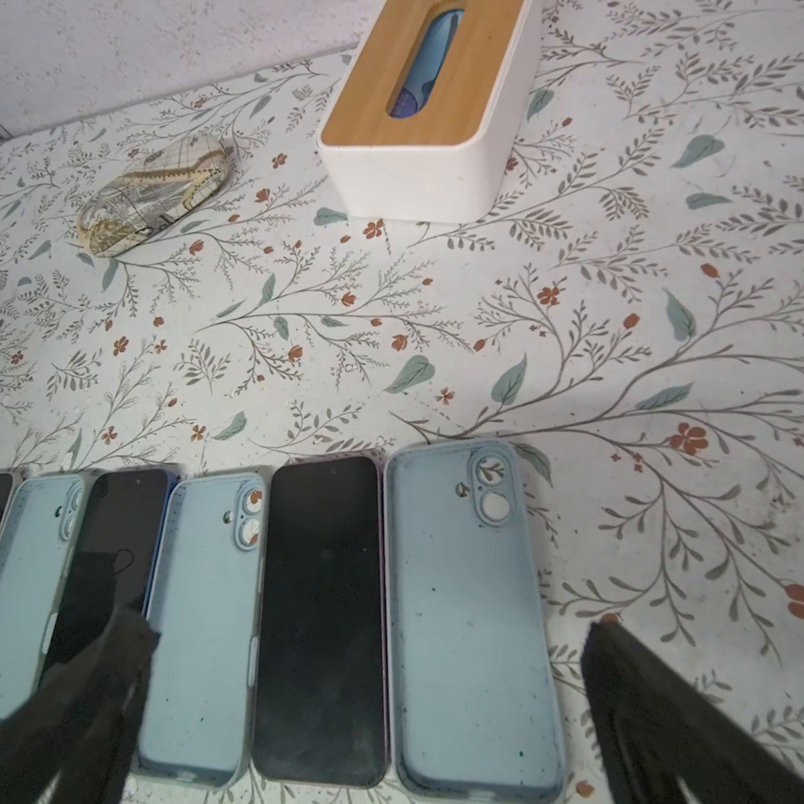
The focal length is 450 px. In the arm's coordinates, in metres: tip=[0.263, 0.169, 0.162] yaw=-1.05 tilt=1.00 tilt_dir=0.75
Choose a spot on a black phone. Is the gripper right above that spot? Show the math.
Black phone: pixel (323, 613)
Spot straight below the gripper: (472, 647)
Error right in the image: about -0.075 m
Error up in the image: about 0.016 m
Image right, in the arm's axes = (cos(yaw), sin(yaw)) = (cos(-1.05), sin(-1.05)) = (0.498, -0.867)
Image up, in the arm's axes = (-sin(yaw), cos(yaw)) = (0.867, 0.498)
Move = error right * image right + error up * image up = -0.075 * (0.498, -0.867) + 0.016 * (0.867, 0.498) = (-0.023, 0.073) m
New position = tip + move = (0.263, 0.169) + (-0.023, 0.073) = (0.240, 0.242) m
Distance to move = sqrt((-0.023)^2 + 0.073^2) = 0.077 m
Lined up (within 0.02 m)? 0.077 >= 0.02, so no
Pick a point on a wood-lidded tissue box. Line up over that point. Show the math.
Wood-lidded tissue box: pixel (429, 161)
Spot straight below the gripper: (472, 647)
Error right in the image: about 0.011 m, ignoring height (the point only appears left of the landing spot because of the viewpoint)
Error up in the image: about 0.252 m
Image right, in the arm's axes = (cos(yaw), sin(yaw)) = (cos(-1.05), sin(-1.05)) = (0.498, -0.867)
Image up, in the arm's axes = (-sin(yaw), cos(yaw)) = (0.867, 0.498)
Move = error right * image right + error up * image up = 0.011 * (0.498, -0.867) + 0.252 * (0.867, 0.498) = (0.224, 0.116) m
New position = tip + move = (0.263, 0.169) + (0.224, 0.116) = (0.487, 0.285) m
Distance to move = sqrt(0.224^2 + 0.116^2) = 0.252 m
Lined up before the move (within 0.02 m)? 0.252 >= 0.02, so no
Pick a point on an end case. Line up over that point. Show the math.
End case: pixel (474, 613)
Spot straight below the gripper: (472, 647)
Error right in the image: about 0.002 m
Error up in the image: about 0.014 m
Image right, in the arm's axes = (cos(yaw), sin(yaw)) = (cos(-1.05), sin(-1.05)) = (0.498, -0.867)
Image up, in the arm's axes = (-sin(yaw), cos(yaw)) = (0.867, 0.498)
Move = error right * image right + error up * image up = 0.002 * (0.498, -0.867) + 0.014 * (0.867, 0.498) = (0.013, 0.005) m
New position = tip + move = (0.263, 0.169) + (0.013, 0.005) = (0.276, 0.174) m
Distance to move = sqrt(0.013^2 + 0.005^2) = 0.014 m
Lined up before the move (within 0.02 m)? 0.014 < 0.02, so yes
